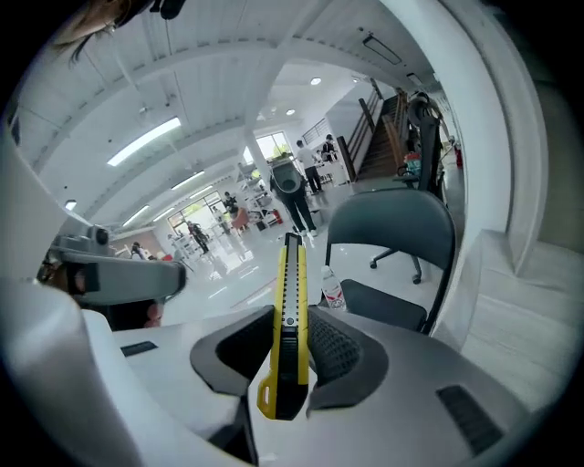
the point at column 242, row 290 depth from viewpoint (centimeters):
181
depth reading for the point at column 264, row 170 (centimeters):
334
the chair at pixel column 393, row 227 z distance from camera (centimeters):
35
